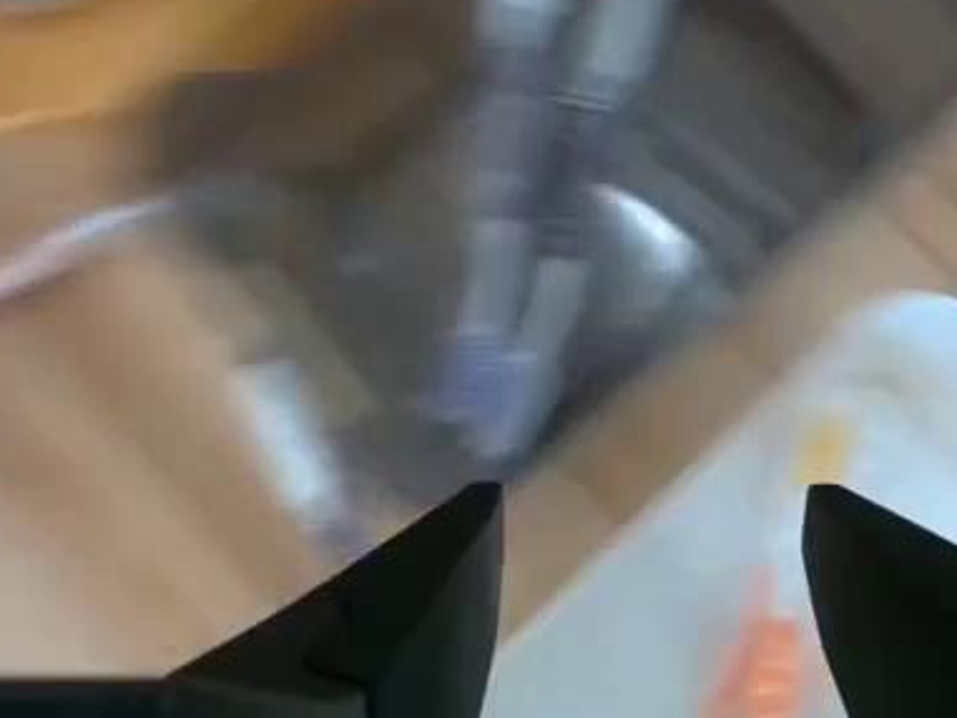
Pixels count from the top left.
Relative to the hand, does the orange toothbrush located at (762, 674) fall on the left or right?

Right.

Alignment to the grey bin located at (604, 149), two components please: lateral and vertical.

Left: 0.3 centimeters, up: 3.2 centimeters.

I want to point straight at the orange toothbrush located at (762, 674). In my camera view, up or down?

Down.

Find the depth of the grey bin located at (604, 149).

26.4 centimeters.

